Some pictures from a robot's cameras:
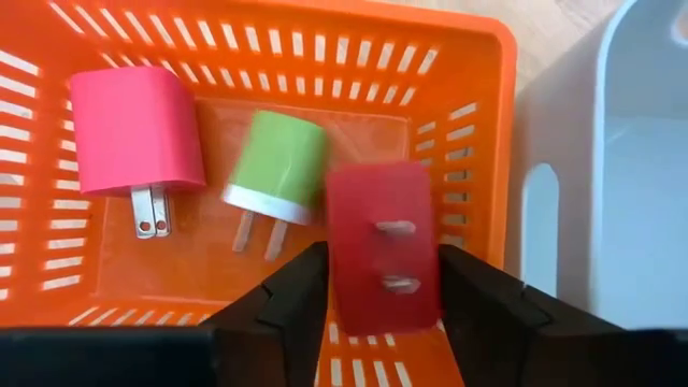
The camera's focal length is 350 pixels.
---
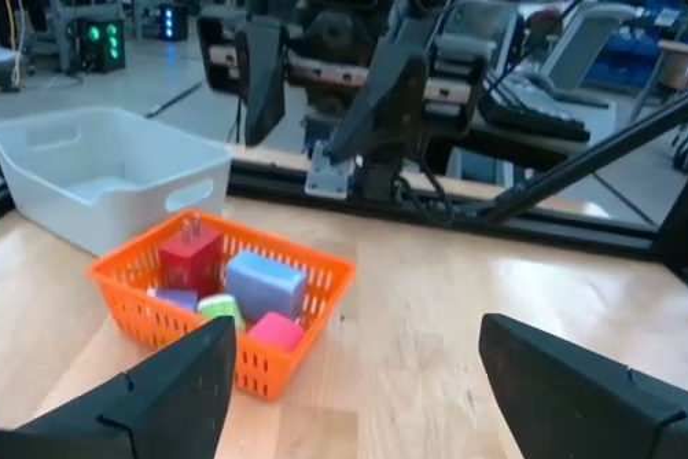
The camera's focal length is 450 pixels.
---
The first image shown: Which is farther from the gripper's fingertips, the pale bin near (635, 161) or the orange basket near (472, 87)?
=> The pale bin.
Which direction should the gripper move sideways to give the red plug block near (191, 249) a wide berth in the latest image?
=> Right.
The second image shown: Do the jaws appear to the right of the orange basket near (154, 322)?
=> Yep.
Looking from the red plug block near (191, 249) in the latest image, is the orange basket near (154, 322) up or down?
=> Down.
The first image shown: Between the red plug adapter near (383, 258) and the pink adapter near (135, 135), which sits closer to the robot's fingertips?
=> The red plug adapter.
